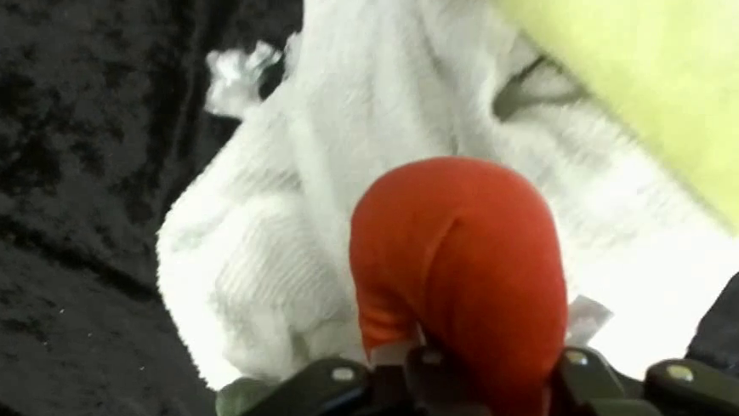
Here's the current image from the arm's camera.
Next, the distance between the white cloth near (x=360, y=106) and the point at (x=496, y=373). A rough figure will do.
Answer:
The distance separating the white cloth near (x=360, y=106) and the point at (x=496, y=373) is roughly 13 cm.
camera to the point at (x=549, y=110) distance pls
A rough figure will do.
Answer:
The range from the camera to the point at (x=549, y=110) is 20 cm.
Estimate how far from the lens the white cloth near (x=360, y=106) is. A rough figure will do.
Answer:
The white cloth near (x=360, y=106) sits 23 cm from the camera.
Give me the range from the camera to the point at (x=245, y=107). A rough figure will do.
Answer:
Seen from the camera, the point at (x=245, y=107) lies at a depth of 25 cm.
